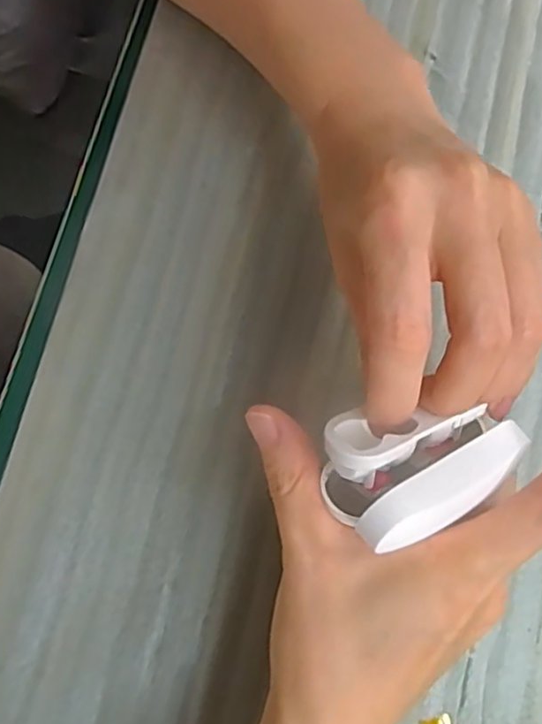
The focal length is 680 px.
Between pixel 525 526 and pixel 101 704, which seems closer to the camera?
pixel 525 526

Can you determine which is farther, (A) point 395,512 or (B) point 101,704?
(B) point 101,704

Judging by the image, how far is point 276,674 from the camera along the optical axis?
7.84 inches

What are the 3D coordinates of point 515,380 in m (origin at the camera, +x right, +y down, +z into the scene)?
(0.076, 0.006, 0.199)

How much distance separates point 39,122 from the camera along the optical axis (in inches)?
47.20

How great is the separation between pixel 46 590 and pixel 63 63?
1.068 metres

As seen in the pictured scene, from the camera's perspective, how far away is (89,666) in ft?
0.828

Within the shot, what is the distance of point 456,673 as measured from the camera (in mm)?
243

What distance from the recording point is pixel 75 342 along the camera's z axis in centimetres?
29.9

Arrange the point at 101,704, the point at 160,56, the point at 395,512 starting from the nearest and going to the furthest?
the point at 395,512 < the point at 101,704 < the point at 160,56

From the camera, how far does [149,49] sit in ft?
1.096

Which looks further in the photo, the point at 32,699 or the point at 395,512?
the point at 32,699

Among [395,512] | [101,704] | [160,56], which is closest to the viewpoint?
[395,512]

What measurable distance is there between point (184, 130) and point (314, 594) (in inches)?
8.47

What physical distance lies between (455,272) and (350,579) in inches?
3.72

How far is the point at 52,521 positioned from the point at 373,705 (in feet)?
0.458

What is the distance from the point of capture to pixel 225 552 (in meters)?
0.262

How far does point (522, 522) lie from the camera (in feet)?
0.613

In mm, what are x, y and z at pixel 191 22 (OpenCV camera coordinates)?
(-32, -149, 322)

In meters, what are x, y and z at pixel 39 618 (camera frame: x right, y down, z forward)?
(-0.084, 0.096, 0.257)

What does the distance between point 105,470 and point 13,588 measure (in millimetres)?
53

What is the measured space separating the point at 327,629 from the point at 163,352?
5.41 inches

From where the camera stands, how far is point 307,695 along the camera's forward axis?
0.194 m
